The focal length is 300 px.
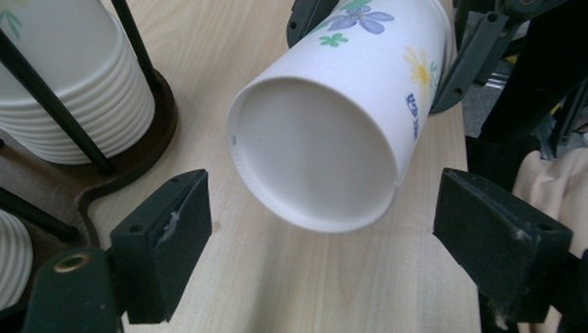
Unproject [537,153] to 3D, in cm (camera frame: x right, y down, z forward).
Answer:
(23.5, -1.3, 28.9)

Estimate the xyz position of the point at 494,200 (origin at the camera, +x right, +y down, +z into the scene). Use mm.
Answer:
(44, 7, 65)

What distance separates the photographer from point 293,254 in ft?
0.546

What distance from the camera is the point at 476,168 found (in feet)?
0.960

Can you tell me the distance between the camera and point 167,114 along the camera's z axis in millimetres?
189

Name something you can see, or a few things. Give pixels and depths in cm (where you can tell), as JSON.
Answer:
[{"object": "dark wire holder", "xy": [139, 157]}, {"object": "white paper cup", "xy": [326, 149], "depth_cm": 8.4}, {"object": "wooden table", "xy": [291, 285], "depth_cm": 15.9}]

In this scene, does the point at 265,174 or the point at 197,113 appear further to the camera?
the point at 197,113

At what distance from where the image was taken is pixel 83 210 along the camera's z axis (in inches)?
6.31

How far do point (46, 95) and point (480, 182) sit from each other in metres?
0.148

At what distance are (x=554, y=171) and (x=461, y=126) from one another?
4.37 inches

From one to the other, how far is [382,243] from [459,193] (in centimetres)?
10.8

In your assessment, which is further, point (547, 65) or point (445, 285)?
point (547, 65)

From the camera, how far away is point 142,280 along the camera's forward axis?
66 millimetres

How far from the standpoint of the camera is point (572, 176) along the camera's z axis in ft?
0.810

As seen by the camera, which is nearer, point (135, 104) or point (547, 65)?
point (135, 104)

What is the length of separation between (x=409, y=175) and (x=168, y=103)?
16.5cm

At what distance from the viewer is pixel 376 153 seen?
0.076 meters

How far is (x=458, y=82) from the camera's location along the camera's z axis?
0.110 metres
